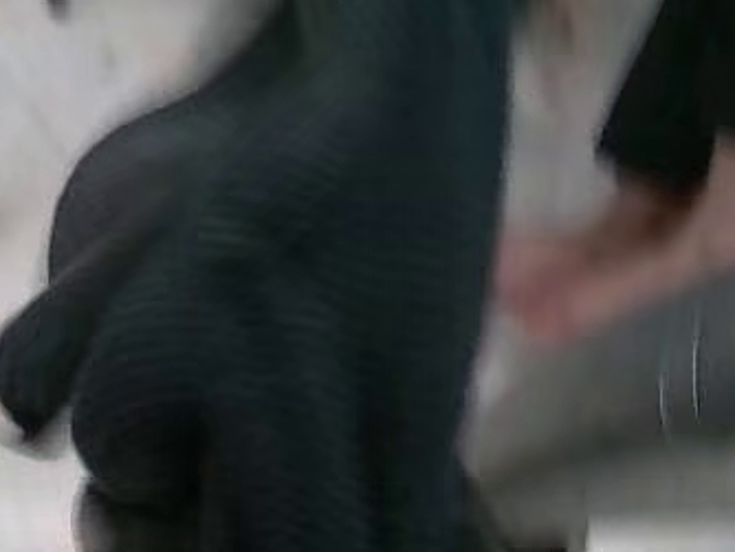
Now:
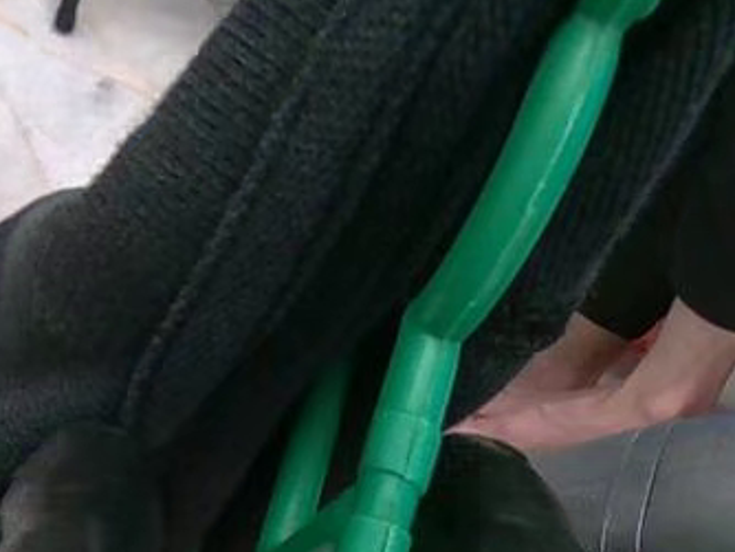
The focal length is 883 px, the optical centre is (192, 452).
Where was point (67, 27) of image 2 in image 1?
[61, 11]
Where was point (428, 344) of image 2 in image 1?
moved
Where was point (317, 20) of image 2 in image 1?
moved
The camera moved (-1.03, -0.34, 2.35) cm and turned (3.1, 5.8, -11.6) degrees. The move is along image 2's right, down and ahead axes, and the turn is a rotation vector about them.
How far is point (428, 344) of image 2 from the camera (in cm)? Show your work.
Match in image 1: it moved, so can't triangulate
Depth by eye ≈ 7.8 cm
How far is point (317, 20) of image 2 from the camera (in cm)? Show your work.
Match in image 1: it moved, so can't triangulate
Depth by eye ≈ 7.0 cm
